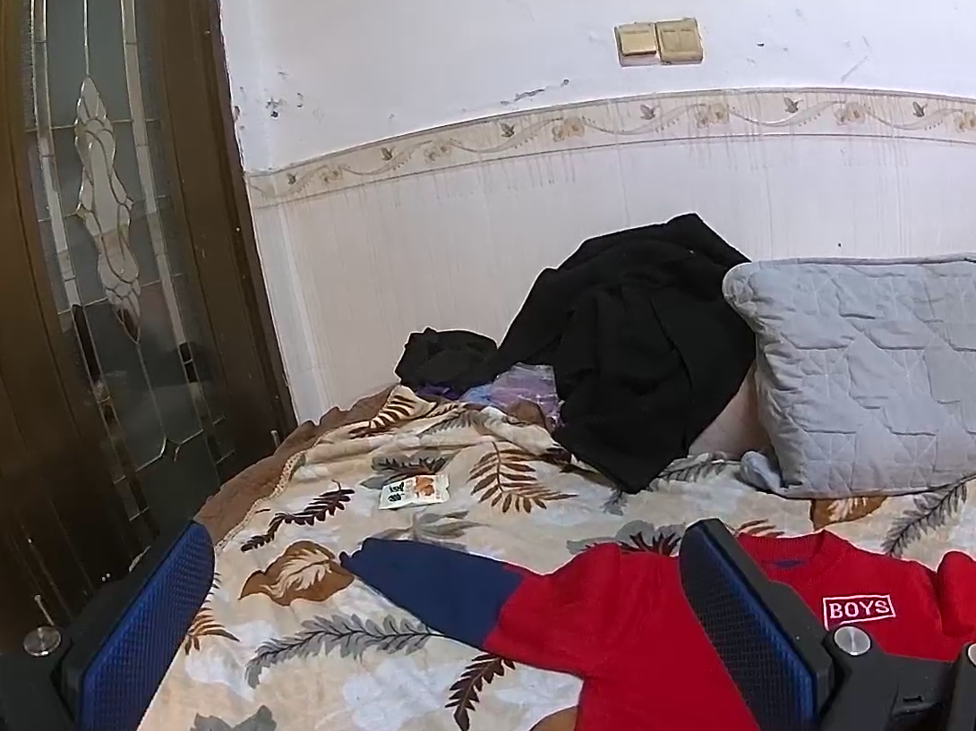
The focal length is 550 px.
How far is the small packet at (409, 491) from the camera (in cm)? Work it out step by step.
Actual size ≈ 10.6 cm
Endpoints: (379, 495), (449, 487)
Size in the image = sqrt((449 - 379)^2 + (495 - 487)^2) = 70 px
Distance from the camera = focal length * actual size / size in the image = 550 * 10.6 / 70 = 83.3 cm
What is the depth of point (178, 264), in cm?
116.2
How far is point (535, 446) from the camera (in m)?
0.829
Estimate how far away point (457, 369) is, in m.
1.121
